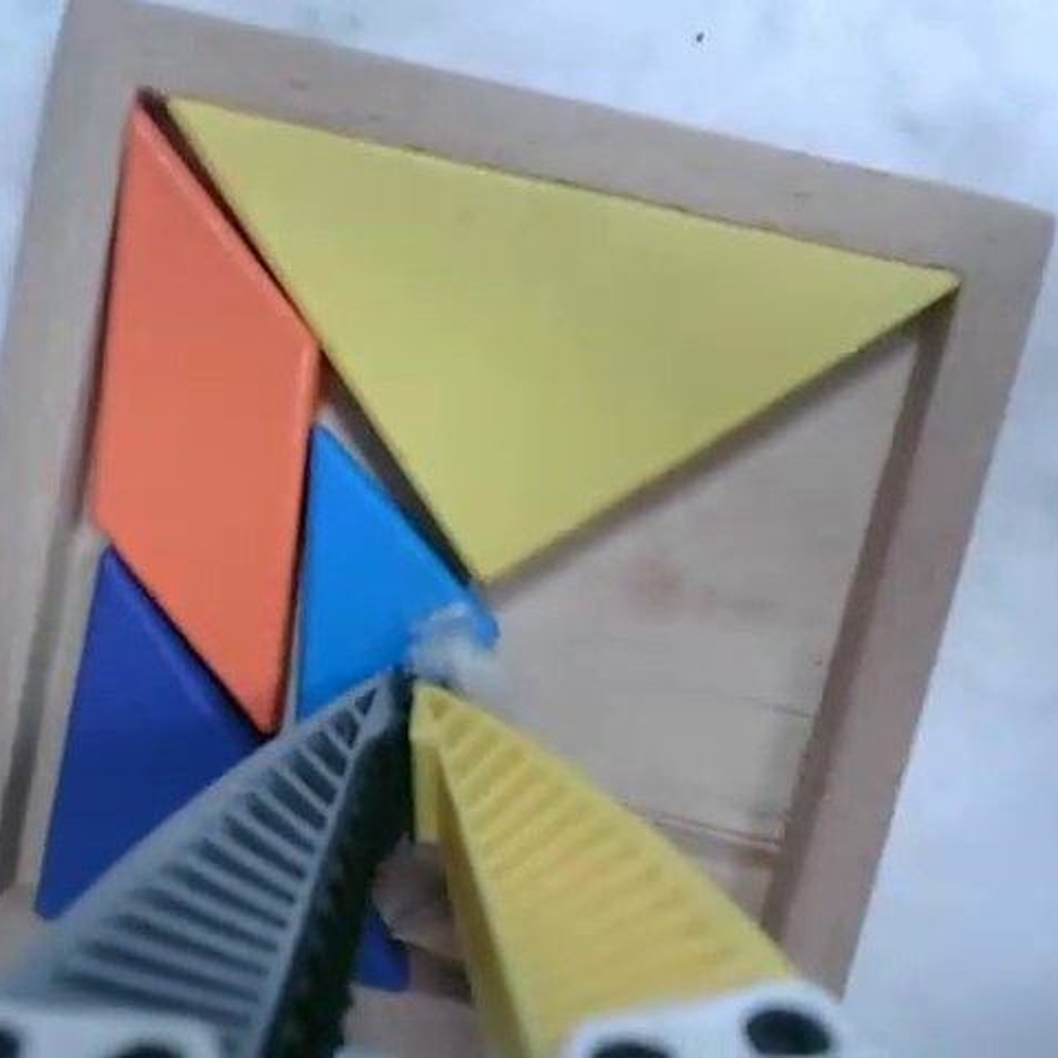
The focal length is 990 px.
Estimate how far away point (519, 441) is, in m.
0.119
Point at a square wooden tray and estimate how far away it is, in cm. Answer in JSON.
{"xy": [770, 585], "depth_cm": 12.9}
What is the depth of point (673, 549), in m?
0.129
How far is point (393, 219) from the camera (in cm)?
11.8
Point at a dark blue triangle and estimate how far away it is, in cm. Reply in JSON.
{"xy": [157, 728], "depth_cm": 12.4}
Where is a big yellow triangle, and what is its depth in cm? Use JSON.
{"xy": [541, 340], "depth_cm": 11.9}
